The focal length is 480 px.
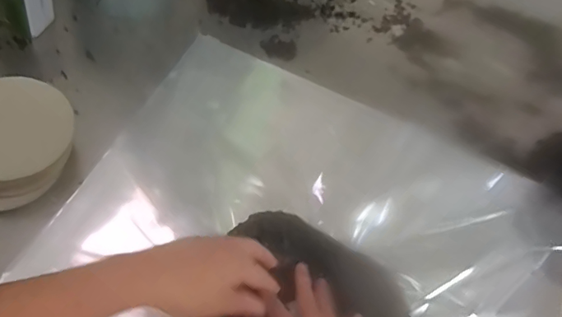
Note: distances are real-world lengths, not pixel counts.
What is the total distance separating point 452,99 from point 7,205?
2.101ft

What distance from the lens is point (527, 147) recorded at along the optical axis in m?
0.738

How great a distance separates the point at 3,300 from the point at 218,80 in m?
0.385

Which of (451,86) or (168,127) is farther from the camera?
(451,86)

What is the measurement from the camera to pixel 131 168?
0.568 metres

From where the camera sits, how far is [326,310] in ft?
1.606

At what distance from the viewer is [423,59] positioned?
2.693ft

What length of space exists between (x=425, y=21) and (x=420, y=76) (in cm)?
13.1

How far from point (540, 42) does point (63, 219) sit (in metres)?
0.781

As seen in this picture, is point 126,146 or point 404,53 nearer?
point 126,146

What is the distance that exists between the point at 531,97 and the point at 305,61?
1.083ft

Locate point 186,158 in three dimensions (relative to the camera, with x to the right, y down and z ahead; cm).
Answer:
(-12.1, 0.0, 59.3)

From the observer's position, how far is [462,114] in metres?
0.766

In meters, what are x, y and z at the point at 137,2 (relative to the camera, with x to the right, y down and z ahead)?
(-0.225, -0.244, 0.722)

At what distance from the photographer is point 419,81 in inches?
31.07

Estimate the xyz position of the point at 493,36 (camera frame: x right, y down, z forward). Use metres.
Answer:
(0.334, -0.199, 0.871)

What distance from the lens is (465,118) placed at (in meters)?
0.762

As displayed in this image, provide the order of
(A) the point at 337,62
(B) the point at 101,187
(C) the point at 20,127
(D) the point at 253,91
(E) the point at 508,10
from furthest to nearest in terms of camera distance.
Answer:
(E) the point at 508,10 → (A) the point at 337,62 → (D) the point at 253,91 → (B) the point at 101,187 → (C) the point at 20,127

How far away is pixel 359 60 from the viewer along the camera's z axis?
78.3cm

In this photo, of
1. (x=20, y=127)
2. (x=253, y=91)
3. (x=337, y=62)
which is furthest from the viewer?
(x=337, y=62)

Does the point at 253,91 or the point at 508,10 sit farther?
the point at 508,10

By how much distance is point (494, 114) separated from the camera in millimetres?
771

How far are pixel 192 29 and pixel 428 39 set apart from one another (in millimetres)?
385
